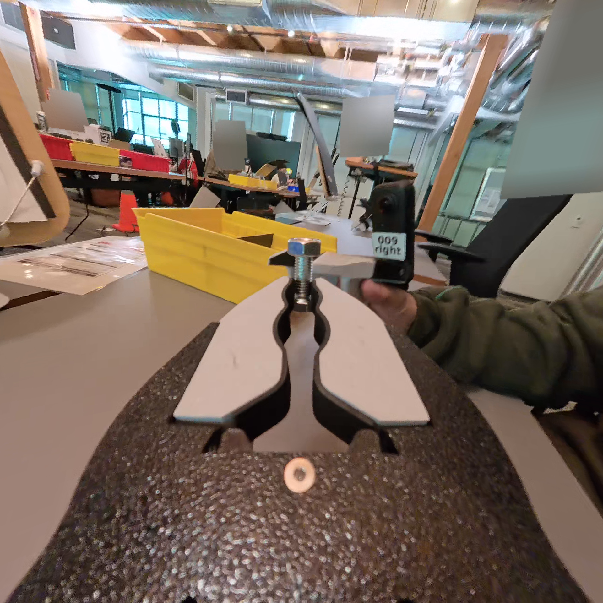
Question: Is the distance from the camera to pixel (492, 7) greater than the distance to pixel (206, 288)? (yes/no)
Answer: yes

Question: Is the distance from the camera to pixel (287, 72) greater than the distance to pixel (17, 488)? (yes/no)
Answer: yes

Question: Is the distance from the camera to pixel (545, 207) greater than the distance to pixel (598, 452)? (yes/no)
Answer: yes

